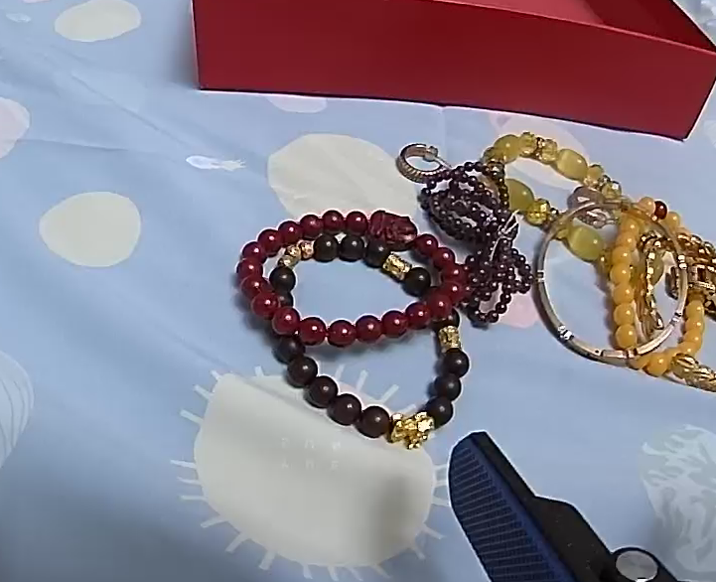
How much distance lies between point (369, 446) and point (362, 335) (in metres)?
0.030

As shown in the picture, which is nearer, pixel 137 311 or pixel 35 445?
pixel 35 445

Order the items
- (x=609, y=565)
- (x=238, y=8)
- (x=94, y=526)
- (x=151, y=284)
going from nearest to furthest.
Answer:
(x=609, y=565), (x=94, y=526), (x=151, y=284), (x=238, y=8)

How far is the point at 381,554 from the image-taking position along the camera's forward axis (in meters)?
0.137

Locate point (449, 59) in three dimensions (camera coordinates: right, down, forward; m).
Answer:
(0.040, -0.092, 0.234)

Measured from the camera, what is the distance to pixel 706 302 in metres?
0.205

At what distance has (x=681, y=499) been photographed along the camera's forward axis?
0.156 m

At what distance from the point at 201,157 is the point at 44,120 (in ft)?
0.230

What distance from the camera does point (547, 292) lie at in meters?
0.199

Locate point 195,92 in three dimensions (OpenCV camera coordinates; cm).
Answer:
(-6.5, -8.2, 23.6)

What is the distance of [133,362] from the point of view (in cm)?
15.7

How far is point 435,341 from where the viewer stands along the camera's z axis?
7.03 inches

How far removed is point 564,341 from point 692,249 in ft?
0.246

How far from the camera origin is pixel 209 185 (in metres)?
0.204

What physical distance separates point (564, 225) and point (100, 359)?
0.536 feet

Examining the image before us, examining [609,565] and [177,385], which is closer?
[609,565]

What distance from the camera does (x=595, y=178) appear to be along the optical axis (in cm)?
23.5

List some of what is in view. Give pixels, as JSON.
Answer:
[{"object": "dark red bead bracelet", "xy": [349, 278]}, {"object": "purple bead strand", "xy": [483, 243]}, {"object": "black bead bracelet", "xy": [368, 358]}]
